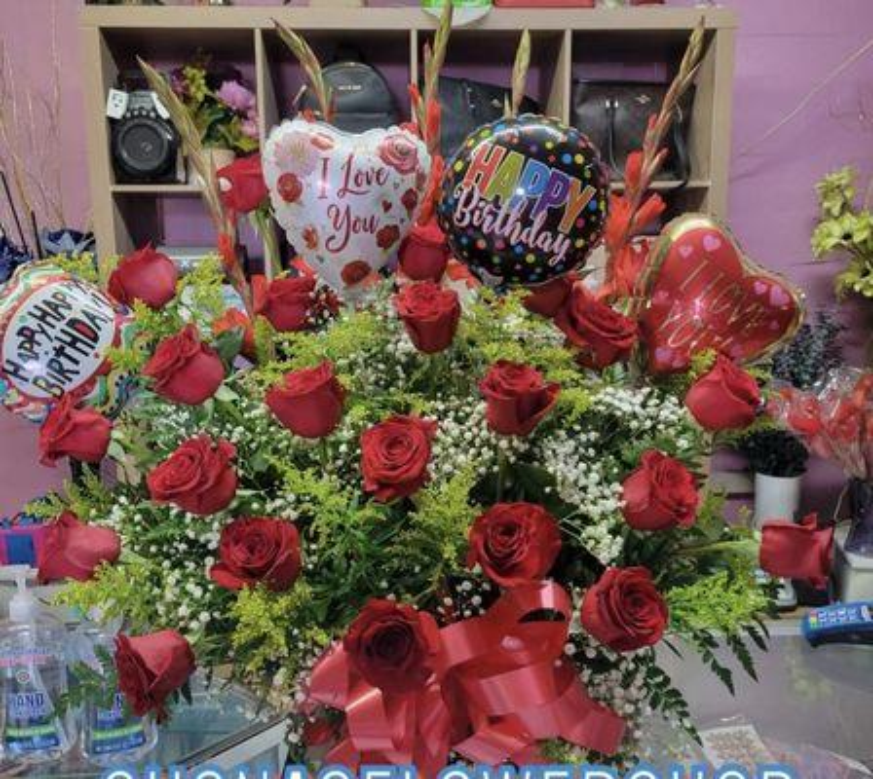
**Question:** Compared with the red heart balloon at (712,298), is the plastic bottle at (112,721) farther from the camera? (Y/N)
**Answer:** Y

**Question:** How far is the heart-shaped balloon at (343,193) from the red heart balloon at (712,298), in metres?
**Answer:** About 0.37m

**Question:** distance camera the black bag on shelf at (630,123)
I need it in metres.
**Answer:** About 2.81m

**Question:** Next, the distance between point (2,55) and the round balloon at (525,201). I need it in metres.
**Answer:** About 2.07m

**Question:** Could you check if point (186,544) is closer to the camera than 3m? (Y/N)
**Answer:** Y

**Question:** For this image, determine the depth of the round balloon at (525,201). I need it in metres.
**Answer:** About 1.23m

